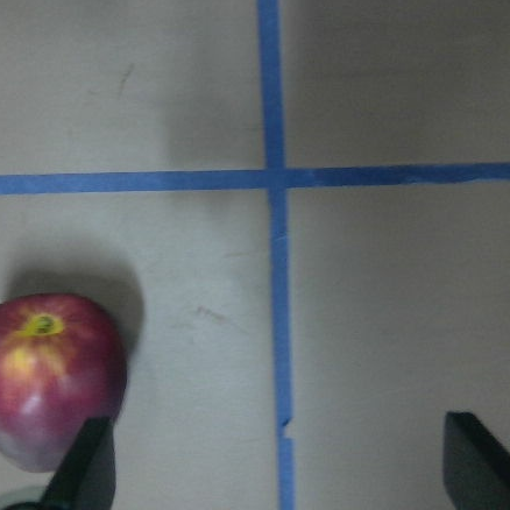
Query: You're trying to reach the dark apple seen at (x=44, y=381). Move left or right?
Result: Left.
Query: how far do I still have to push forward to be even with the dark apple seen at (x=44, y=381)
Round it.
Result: 8 centimeters.
